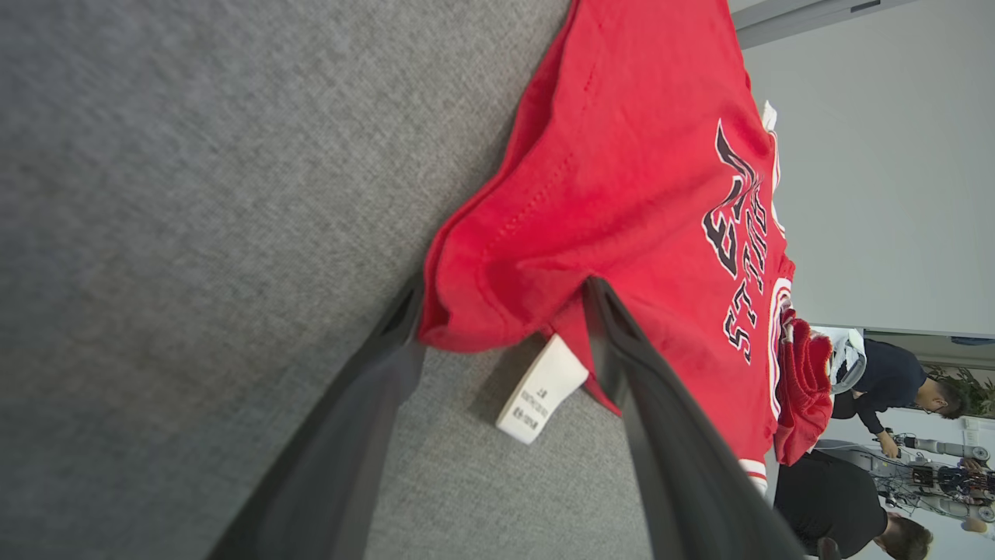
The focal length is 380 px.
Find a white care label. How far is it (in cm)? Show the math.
Location: (542, 390)
Opposite edges: (507, 434), (572, 353)
Span in the image = √((572 - 507)² + (434 - 353)²) = 104 px
Actual span ≈ 3.5 cm
Depth = focal length × actual span / span in the image = 380 × 3.5 / 104 = 12.8 cm
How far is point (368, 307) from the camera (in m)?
0.087
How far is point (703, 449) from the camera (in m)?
0.064
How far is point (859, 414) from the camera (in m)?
2.153
